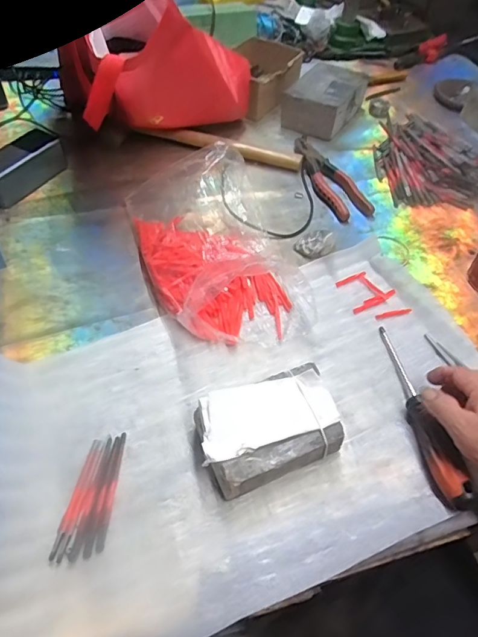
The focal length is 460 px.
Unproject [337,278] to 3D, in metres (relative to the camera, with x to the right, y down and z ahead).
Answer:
(0.127, -0.051, 0.588)

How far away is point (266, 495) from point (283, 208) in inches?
16.58

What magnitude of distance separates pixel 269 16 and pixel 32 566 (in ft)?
3.770

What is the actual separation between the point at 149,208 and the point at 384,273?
324 mm

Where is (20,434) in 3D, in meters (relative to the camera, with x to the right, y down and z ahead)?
(-0.203, 0.108, 0.424)

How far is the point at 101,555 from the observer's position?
375 mm

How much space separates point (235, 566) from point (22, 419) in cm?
23.9

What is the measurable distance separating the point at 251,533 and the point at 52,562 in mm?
162

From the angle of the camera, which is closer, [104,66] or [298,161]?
[104,66]

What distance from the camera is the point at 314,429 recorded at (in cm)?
40.6

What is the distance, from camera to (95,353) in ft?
1.602

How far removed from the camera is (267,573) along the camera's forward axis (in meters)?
0.356

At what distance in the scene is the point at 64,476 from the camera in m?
0.412

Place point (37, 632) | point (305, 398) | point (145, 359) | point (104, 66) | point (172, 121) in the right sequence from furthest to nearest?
point (172, 121) → point (104, 66) → point (145, 359) → point (305, 398) → point (37, 632)

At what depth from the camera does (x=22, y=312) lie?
53.2 cm

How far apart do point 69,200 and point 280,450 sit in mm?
479

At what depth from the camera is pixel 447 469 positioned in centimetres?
39.6

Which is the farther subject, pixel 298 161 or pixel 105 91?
pixel 298 161

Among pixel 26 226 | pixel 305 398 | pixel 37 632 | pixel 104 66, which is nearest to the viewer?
pixel 37 632

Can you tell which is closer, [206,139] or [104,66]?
[104,66]

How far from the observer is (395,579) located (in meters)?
0.452

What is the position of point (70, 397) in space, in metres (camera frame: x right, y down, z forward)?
(-0.169, 0.079, 0.457)

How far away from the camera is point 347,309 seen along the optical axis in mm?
549
